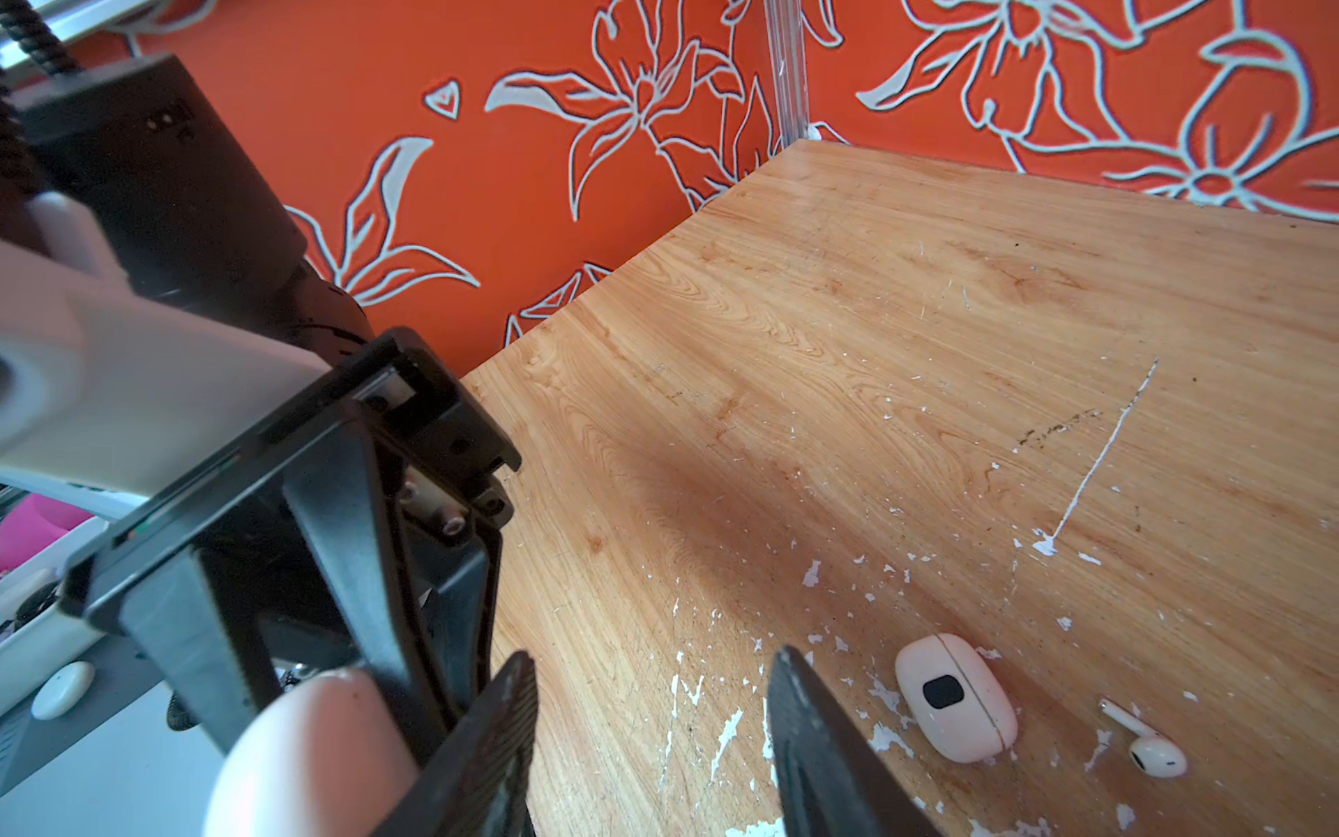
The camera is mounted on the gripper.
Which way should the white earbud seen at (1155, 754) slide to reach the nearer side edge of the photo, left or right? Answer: Right
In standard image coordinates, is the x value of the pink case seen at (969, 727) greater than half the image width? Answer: Yes
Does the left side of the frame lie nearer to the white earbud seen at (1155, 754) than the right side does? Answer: No
